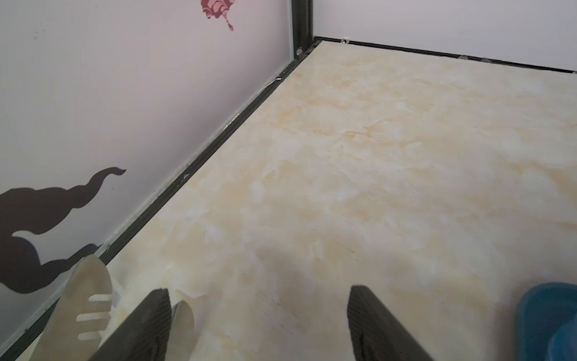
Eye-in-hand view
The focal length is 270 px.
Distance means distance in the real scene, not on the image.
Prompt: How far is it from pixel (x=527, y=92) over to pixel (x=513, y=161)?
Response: 12.4 cm.

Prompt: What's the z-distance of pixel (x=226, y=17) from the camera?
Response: 34.6 cm.

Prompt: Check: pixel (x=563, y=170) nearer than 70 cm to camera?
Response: Yes.

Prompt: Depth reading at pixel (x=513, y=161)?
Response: 28.5 cm.

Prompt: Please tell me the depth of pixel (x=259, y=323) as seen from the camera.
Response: 20.2 cm.

